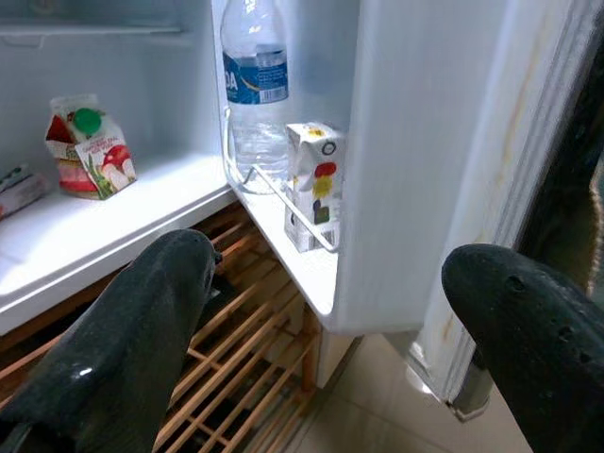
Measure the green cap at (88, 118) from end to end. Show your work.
Actual span: about 2.9 cm
Endpoints: (78, 129), (96, 111)
Span in pixels = sqrt((96 - 78)^2 + (129 - 111)^2) = 25 px
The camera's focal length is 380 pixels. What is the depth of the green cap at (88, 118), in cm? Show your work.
Depth = focal length * actual span / span in pixels = 380 * 2.9 / 25 = 44.1 cm
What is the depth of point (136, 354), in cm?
6.1
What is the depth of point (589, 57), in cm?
15.2
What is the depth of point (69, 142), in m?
0.426
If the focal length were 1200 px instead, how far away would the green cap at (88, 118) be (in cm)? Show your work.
Depth = focal length * actual span / span in pixels = 1200 * 2.9 / 25 = 139.2 cm
